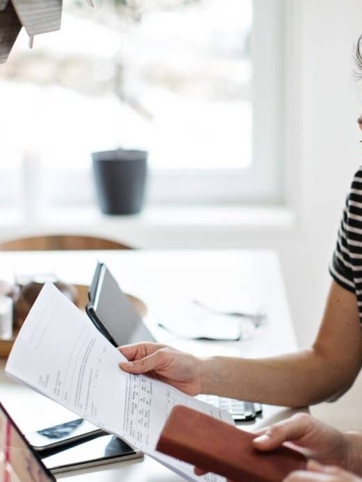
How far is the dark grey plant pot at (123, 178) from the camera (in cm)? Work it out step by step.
Edges: (118, 148), (118, 216)
Real size ≈ 21.4 cm
Apparent size = 216 − 148 = 68 px
Focal length ≈ 920 px
Distance = focal length × real size ÷ apparent size = 920 × 21.4 ÷ 68 = 289.5 cm
